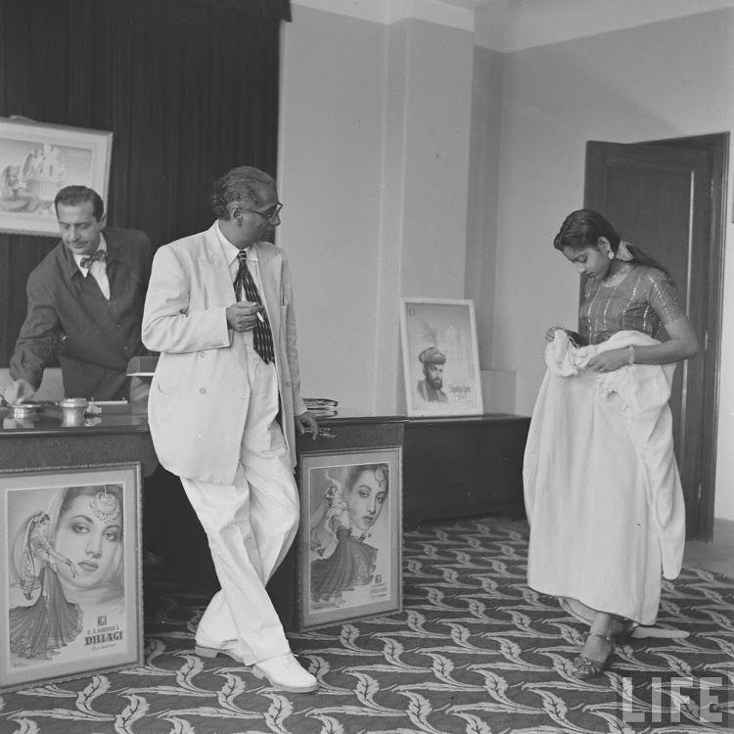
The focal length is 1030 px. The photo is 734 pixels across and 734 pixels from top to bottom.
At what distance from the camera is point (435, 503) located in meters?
6.84

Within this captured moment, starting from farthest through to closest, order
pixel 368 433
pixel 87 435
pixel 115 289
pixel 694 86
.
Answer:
1. pixel 694 86
2. pixel 115 289
3. pixel 368 433
4. pixel 87 435

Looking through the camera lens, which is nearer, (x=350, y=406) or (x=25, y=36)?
(x=25, y=36)

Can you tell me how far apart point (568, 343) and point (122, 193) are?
3118 millimetres

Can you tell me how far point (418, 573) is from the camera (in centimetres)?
560

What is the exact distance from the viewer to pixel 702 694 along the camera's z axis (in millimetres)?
3713

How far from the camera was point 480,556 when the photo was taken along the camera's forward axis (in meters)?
6.13

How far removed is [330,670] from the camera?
12.7ft

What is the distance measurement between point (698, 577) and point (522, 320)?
2707 mm

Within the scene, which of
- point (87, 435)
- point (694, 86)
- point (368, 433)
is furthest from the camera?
point (694, 86)

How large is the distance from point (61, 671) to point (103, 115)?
3521 millimetres

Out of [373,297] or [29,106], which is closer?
[29,106]

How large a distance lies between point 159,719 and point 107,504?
84 cm

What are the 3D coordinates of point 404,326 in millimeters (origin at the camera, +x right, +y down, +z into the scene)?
(260, -280, 7078)

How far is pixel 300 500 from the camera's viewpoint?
4336mm

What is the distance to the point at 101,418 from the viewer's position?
166 inches

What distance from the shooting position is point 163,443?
374cm

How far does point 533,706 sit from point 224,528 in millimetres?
1253

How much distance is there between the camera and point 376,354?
7.38m

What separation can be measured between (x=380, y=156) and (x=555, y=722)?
4732mm

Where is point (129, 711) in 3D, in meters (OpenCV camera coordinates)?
(-0.79, 1.15, 3.41)

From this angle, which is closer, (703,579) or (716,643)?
(716,643)

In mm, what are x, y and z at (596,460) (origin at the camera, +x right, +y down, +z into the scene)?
(921, 375, 4125)
